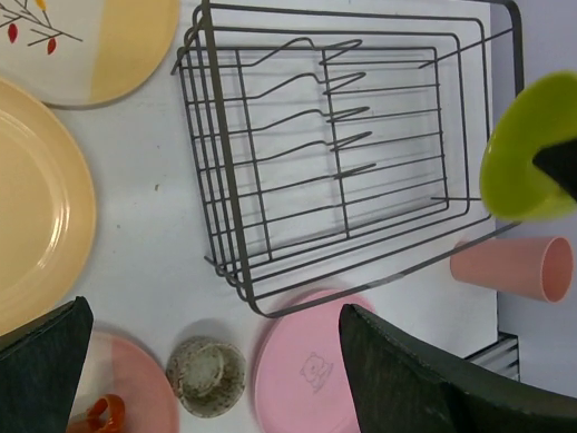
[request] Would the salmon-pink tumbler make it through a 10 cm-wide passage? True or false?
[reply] True
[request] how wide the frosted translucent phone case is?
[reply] No frosted translucent phone case in this image
